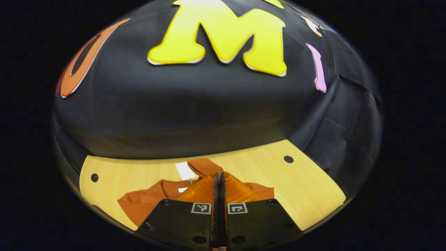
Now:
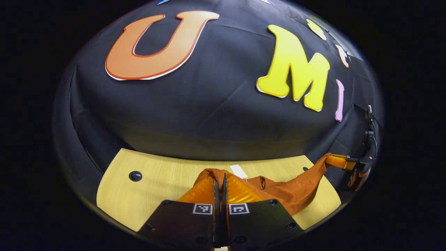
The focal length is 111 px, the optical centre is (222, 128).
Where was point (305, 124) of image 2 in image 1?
[262, 95]
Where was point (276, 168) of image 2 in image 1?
[242, 161]
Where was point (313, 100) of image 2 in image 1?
[264, 59]
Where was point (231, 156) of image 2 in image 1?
[167, 151]
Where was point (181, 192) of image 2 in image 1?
[123, 192]
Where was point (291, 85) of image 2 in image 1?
[208, 44]
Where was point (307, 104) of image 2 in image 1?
[252, 65]
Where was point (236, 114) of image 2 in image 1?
[136, 100]
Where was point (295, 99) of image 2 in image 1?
[223, 59]
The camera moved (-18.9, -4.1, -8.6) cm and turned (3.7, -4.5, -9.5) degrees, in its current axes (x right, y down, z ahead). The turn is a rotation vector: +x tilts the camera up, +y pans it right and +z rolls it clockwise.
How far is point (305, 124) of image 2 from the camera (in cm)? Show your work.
Same point in image 1: (262, 95)
Lens distortion: too large to triangulate
Depth ≈ 35.2 cm
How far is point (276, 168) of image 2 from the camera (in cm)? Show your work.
Same point in image 1: (242, 161)
Lens distortion: too large to triangulate
Depth ≈ 45.5 cm
